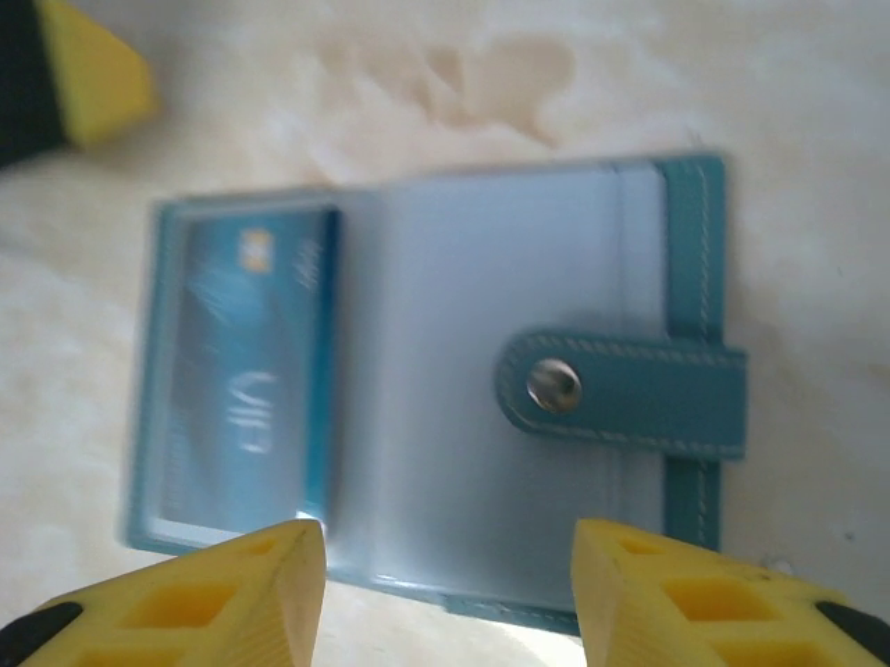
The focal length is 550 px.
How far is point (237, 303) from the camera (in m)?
0.150
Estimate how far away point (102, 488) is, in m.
0.176
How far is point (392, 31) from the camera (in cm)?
15.2
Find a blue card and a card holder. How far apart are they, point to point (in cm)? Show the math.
Blue card: at (251, 389), depth ≈ 14.8 cm
Card holder: at (433, 403), depth ≈ 13.1 cm
Gap across the image ≈ 5.0 cm
Depth gap = 14.8 − 13.1 = 1.7 cm
Total distance = √(gap across the image² + depth gap²) = √(5.0² + 1.7²) = 5.3 cm
